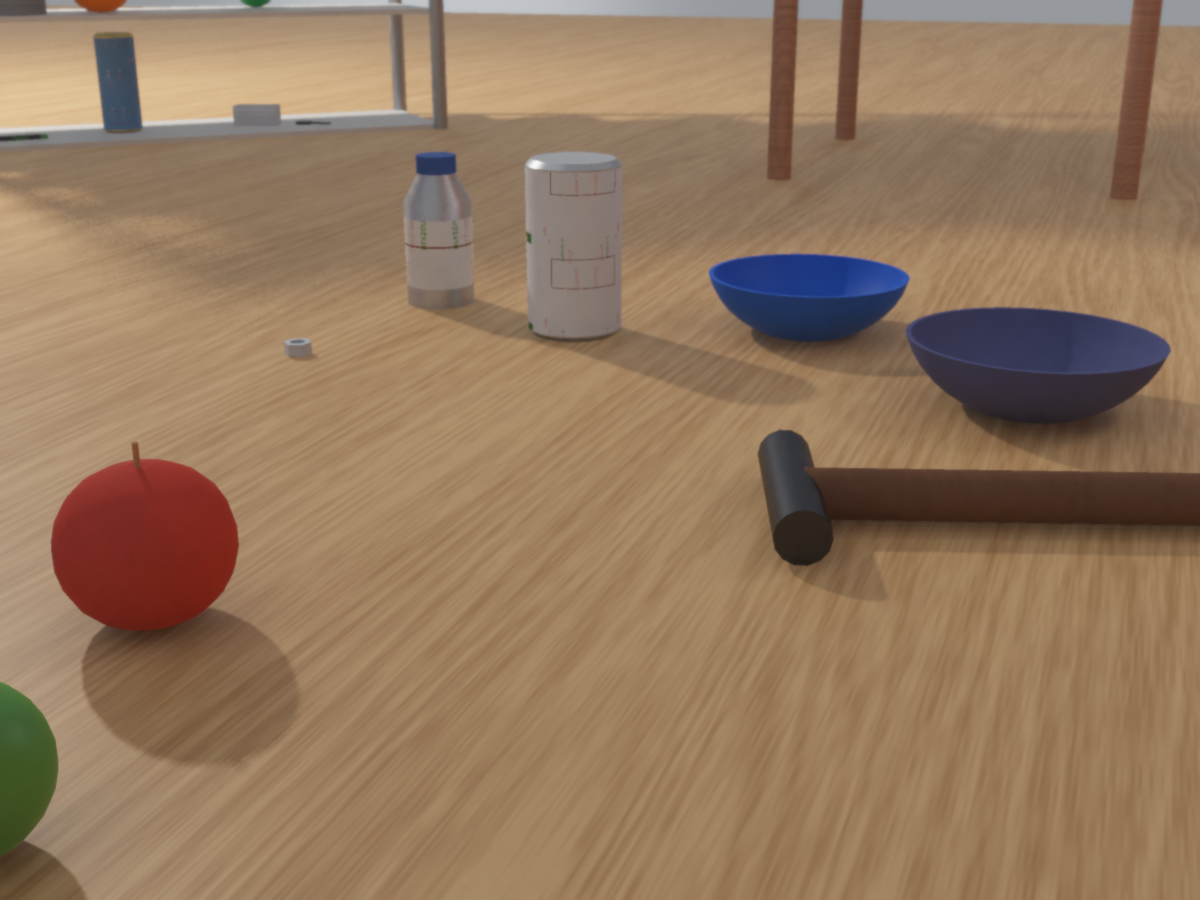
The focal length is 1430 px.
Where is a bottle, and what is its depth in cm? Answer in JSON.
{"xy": [438, 235], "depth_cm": 105.9}
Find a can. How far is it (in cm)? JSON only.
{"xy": [574, 245], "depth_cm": 96.3}
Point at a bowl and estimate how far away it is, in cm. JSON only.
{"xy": [1035, 351], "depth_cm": 90.0}
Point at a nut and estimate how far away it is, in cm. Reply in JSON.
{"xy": [298, 347], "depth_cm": 95.3}
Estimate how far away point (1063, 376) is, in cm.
77.2
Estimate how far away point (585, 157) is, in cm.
97.8
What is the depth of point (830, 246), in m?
1.300
